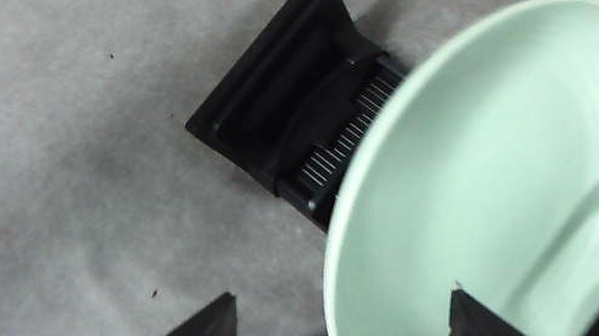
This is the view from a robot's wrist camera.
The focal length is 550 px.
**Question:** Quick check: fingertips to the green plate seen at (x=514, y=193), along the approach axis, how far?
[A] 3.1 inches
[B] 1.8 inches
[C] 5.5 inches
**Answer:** [C] 5.5 inches

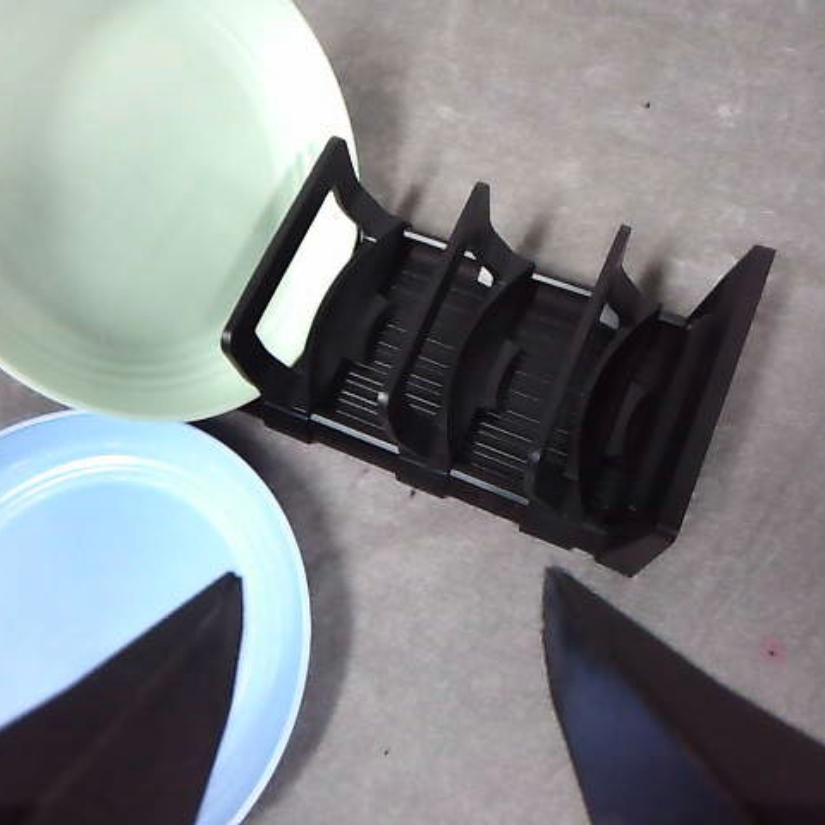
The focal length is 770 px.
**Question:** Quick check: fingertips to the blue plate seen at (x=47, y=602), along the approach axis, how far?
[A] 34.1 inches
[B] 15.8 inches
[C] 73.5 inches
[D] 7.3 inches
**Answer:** [D] 7.3 inches

